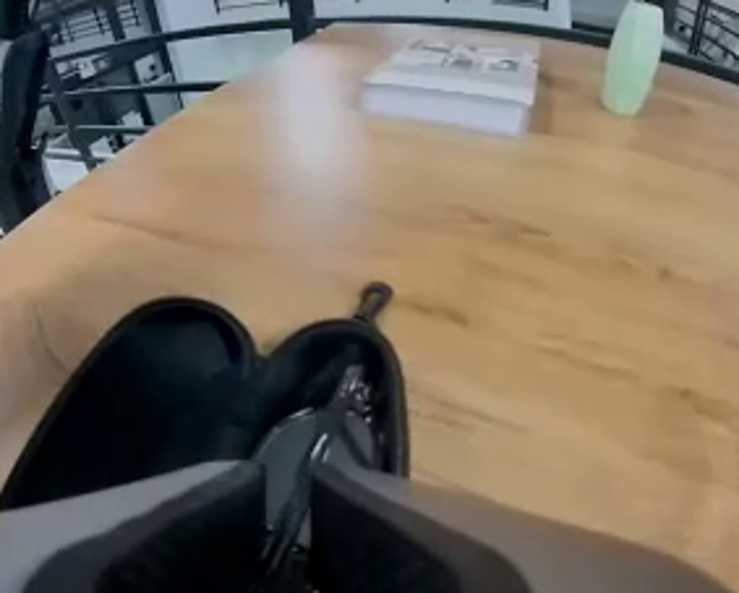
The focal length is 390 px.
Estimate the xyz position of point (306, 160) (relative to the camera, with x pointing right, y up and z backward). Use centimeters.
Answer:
(-5.5, 12.4, -34.1)

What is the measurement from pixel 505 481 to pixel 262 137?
36.8 centimetres

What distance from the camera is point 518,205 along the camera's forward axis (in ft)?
0.957

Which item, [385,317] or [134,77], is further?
[134,77]

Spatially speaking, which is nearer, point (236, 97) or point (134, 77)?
point (236, 97)

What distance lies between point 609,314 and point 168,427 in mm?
243

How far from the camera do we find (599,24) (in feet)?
13.876

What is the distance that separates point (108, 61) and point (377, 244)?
6614mm

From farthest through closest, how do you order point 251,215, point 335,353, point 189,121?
point 189,121 > point 251,215 > point 335,353

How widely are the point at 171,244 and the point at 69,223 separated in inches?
4.93

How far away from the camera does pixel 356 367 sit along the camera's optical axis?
16.2 centimetres

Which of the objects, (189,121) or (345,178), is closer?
(345,178)

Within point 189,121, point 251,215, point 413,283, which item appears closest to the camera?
point 413,283

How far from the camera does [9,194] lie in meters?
0.784

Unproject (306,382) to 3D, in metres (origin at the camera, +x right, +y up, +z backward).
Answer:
(-0.026, -0.038, -0.167)

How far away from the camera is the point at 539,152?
0.348 m

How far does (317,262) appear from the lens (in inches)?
9.83

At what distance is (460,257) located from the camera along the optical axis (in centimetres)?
25.4

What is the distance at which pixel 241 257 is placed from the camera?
0.253 metres

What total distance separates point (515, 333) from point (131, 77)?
706.7 centimetres

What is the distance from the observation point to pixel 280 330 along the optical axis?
0.699 feet

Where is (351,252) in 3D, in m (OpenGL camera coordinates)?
(-0.012, 0.029, -0.257)

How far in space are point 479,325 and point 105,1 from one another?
1.510 m
